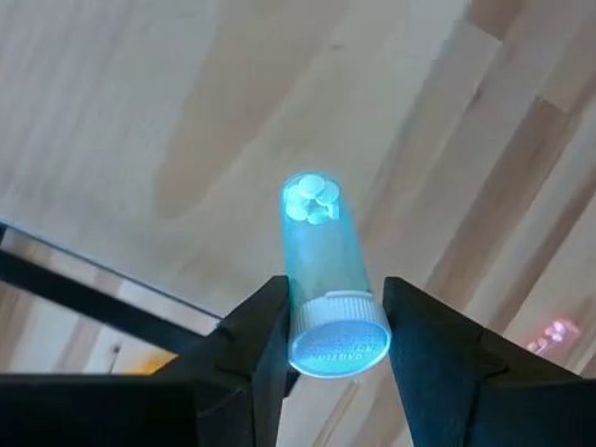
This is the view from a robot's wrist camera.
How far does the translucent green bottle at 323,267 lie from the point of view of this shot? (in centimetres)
~9.9 cm.
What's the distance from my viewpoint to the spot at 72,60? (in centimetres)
~14.8 cm.
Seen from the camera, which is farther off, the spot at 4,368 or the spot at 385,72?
The spot at 4,368.
